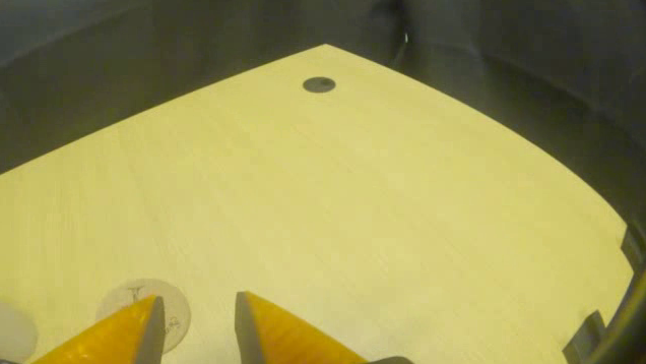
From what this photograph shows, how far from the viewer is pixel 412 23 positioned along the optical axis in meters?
0.678

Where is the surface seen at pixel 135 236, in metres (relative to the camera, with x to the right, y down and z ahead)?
(-0.183, 0.064, 0.292)

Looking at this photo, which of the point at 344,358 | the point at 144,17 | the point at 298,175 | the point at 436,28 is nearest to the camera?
the point at 344,358

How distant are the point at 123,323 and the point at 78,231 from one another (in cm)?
27.0

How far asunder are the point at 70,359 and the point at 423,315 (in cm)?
24.3

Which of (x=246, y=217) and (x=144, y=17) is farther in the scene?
(x=144, y=17)

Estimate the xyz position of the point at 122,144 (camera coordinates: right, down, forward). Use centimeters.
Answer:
(-29.3, -6.6, 43.0)

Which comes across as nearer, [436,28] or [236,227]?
[236,227]

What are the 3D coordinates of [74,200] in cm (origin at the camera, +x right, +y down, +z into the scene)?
(-30.3, 2.8, 33.1)

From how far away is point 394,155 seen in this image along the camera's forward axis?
398 mm

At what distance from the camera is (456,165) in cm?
38.2

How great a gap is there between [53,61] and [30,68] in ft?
0.137

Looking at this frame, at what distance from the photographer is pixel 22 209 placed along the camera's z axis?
0.309 m

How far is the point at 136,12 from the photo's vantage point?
41.5 cm

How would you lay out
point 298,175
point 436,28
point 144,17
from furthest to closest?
point 436,28
point 144,17
point 298,175

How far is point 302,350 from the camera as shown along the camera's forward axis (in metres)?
0.102

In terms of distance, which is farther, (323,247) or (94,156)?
(94,156)

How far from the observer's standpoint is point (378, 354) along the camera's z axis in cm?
21.8

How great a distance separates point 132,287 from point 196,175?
174mm

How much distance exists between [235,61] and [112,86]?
0.238m

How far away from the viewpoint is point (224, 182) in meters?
0.361

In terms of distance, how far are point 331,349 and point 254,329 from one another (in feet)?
0.103

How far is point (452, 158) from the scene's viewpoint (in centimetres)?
39.3
